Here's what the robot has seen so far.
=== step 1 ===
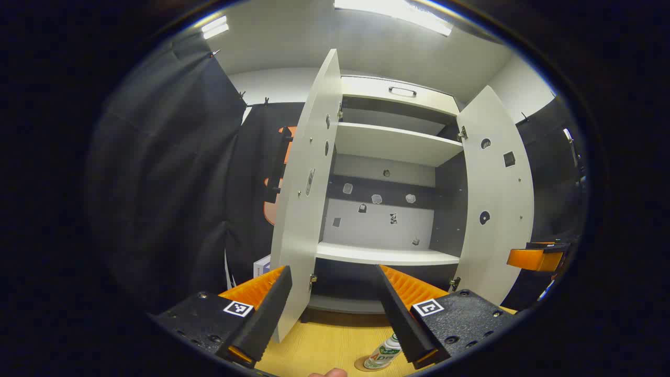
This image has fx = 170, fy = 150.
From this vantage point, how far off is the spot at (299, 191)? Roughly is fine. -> 10 in
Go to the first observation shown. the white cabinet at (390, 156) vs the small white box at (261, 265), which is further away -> the white cabinet
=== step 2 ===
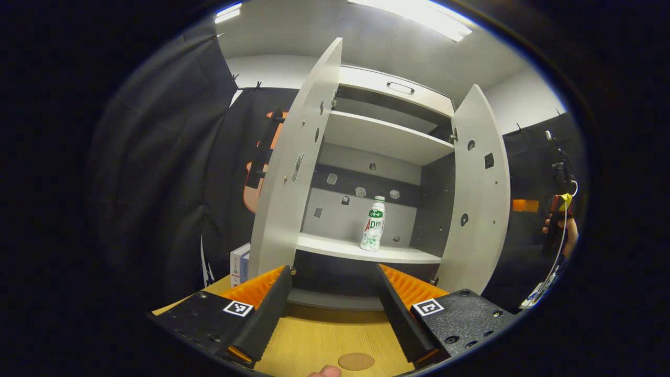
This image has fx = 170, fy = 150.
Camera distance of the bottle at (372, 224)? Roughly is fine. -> 20 in
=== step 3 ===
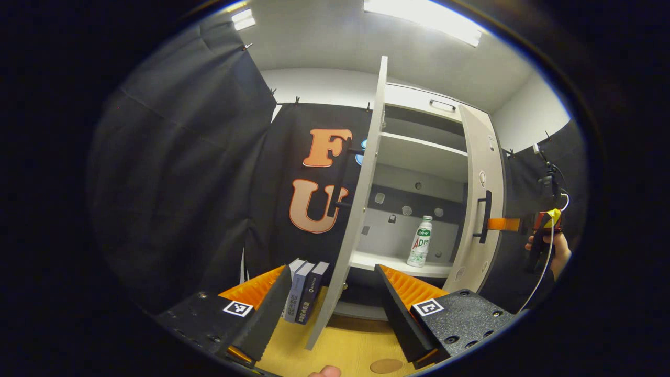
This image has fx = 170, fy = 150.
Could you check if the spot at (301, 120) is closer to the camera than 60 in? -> yes
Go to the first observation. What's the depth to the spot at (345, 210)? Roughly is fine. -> 28 in
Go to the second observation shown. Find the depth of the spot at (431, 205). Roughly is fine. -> 24 in
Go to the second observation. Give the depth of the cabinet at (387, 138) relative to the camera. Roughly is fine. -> 22 in
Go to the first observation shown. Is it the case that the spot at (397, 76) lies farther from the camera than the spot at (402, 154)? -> yes
